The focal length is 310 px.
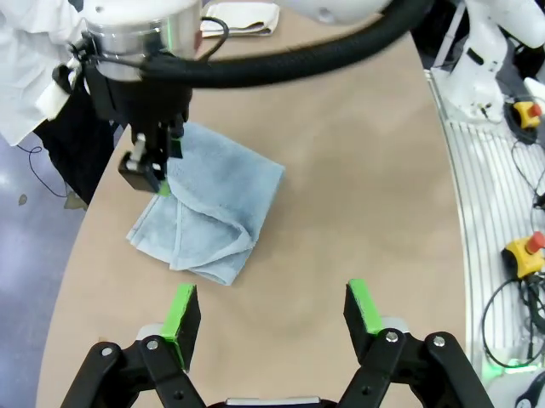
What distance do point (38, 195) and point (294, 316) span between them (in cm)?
183.9

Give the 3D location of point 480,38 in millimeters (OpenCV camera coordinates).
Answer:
(522, -428, 561)

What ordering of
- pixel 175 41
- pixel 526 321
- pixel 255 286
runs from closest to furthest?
pixel 175 41, pixel 255 286, pixel 526 321

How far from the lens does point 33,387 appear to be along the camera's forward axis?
99.9 centimetres

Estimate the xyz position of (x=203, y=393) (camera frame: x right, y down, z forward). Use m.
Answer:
(-0.084, 0.225, 0.326)

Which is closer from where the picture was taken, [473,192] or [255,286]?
[255,286]

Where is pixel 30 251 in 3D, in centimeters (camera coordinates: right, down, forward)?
(-134.3, 23.3, 133.8)

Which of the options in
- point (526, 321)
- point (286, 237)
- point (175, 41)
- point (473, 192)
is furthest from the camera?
point (473, 192)

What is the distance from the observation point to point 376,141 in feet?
1.67

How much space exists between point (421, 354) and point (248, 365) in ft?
0.99

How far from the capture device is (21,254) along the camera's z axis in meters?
1.32

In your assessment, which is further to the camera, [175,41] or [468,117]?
[468,117]

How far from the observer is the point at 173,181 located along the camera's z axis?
0.47 metres

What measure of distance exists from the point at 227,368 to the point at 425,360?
1.028 feet

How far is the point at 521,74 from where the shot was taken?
692mm

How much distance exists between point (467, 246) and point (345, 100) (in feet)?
1.30

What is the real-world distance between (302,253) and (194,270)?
0.15m

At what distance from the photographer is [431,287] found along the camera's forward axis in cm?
38.7

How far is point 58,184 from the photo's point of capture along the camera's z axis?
60.37 inches

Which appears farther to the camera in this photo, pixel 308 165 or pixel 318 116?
pixel 318 116

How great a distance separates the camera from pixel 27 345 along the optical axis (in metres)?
1.10

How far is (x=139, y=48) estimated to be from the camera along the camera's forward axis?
0.17 metres

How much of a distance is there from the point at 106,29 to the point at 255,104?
0.41m
